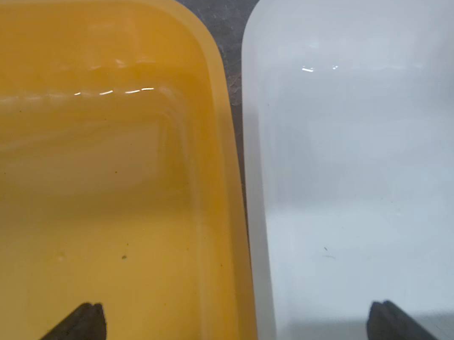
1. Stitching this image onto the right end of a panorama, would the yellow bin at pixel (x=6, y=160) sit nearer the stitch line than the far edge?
yes
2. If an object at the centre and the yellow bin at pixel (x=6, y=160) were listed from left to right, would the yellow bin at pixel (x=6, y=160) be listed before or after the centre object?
before
